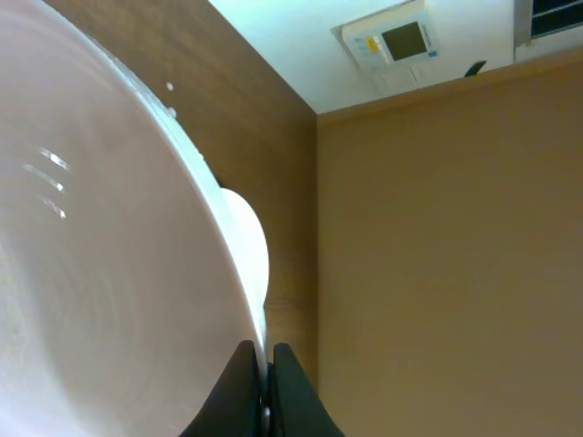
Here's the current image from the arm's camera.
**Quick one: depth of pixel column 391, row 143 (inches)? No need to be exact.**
31

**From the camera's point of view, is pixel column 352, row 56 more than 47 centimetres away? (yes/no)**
Yes

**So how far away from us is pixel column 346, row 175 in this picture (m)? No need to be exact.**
0.81

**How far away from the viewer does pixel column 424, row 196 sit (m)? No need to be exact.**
0.73

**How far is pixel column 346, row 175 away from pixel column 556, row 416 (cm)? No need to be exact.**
51

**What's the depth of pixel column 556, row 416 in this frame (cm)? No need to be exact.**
59

